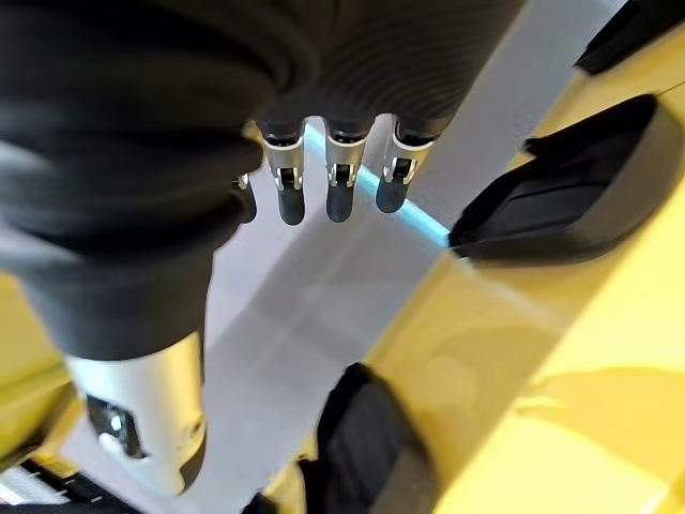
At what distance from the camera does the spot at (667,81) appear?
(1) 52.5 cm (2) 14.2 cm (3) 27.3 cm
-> (3) 27.3 cm
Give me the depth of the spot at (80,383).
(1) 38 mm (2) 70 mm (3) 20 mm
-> (2) 70 mm
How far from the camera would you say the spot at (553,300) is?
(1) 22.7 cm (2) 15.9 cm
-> (1) 22.7 cm
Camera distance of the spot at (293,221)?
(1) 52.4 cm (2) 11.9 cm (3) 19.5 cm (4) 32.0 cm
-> (3) 19.5 cm
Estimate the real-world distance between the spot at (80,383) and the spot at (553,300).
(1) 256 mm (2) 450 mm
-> (1) 256 mm
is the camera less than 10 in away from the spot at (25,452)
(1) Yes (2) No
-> (2) No
